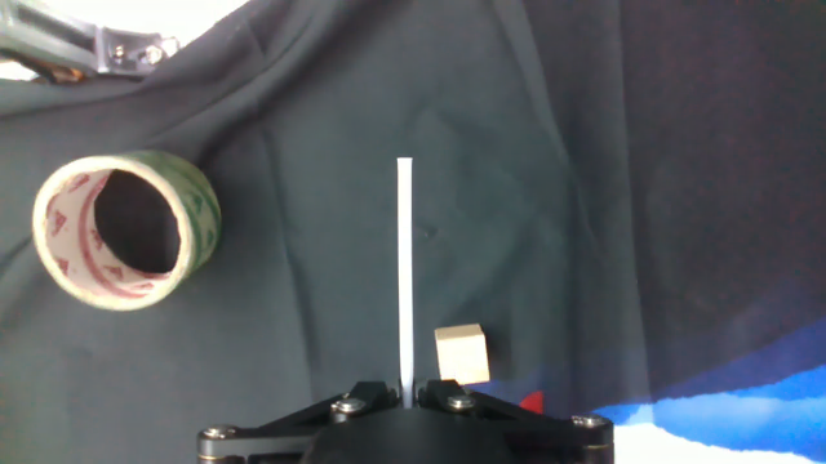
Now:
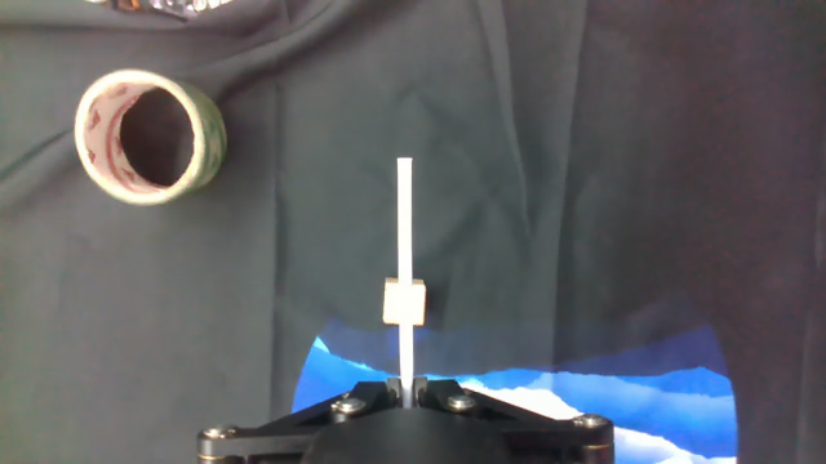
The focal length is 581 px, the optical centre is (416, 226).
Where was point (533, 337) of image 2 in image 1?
[621, 367]
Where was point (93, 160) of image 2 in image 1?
[66, 268]
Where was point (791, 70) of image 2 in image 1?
out of view
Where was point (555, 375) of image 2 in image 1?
[655, 405]
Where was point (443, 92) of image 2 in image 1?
[462, 100]
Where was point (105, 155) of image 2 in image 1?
[81, 255]
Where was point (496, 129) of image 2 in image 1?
[533, 132]
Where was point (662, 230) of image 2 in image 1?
[755, 213]
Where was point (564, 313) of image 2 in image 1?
[653, 333]
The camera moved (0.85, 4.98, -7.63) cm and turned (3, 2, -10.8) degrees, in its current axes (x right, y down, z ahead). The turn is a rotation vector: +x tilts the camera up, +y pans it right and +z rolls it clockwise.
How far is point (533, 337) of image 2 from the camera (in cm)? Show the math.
In image 1: (621, 367)
Lens distortion: small
With the camera's turn undone = (621, 367) rotated by (-3, -2, 10.8) degrees = (569, 432)
Parallax in y = 432 − 337 = 95 px
Pixels from centre = 432 − 226 = 206 px
Depth = (focal length × move down − pixels from centre × move ahead) ÷ parallax = (581 × 4.98 − 206 × (-7.63)) ÷ 95 = (2893.38 − (-1571.78)) ÷ 95 = 4465.16 ÷ 95 = 47.0 cm
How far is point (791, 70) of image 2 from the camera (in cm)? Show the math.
In image 1: out of view, so can't triangulate
Depth ≈ 46.7 cm
